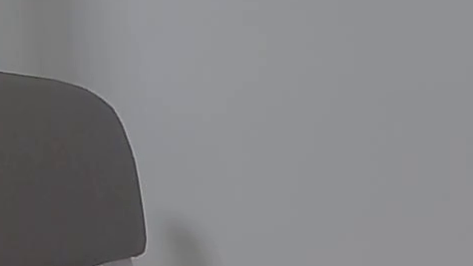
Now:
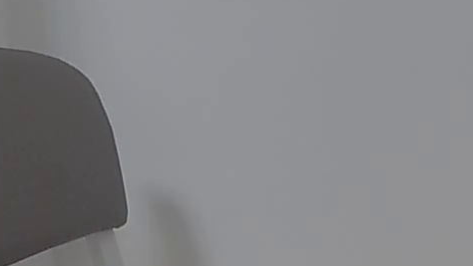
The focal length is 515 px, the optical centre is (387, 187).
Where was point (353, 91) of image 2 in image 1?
[370, 130]
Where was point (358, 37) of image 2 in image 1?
[377, 77]
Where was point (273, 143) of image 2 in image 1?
[290, 178]
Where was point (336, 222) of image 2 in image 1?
[348, 258]
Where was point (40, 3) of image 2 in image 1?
[66, 30]
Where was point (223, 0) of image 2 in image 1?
[246, 36]
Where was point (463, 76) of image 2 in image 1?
out of view
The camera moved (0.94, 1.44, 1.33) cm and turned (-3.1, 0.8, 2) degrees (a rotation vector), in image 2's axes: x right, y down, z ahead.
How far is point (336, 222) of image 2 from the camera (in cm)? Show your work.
In image 1: (348, 258)
Lens distortion: small
Without the rotation = (348, 258) rotated by (3.1, -0.8, -2) degrees = (343, 231)
Parallax in y = 231 - 222 = 9 px, too small to triangulate
Depth by eye ≈ 72.7 cm
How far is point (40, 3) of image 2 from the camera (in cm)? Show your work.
In image 1: (66, 30)
Lens distortion: too large to triangulate
Depth by eye ≈ 58.8 cm
